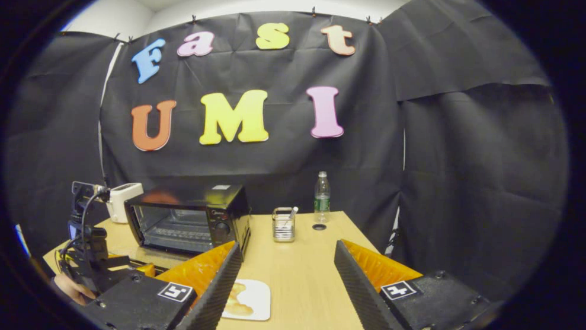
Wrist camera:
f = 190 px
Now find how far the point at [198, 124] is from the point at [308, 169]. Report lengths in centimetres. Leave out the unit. 63.0
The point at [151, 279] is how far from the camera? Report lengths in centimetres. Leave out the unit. 5.9
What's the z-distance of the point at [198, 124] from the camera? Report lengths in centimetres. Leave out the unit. 89.3
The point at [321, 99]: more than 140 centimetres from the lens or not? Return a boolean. False
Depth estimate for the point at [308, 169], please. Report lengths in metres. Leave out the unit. 0.931
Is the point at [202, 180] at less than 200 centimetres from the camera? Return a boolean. True
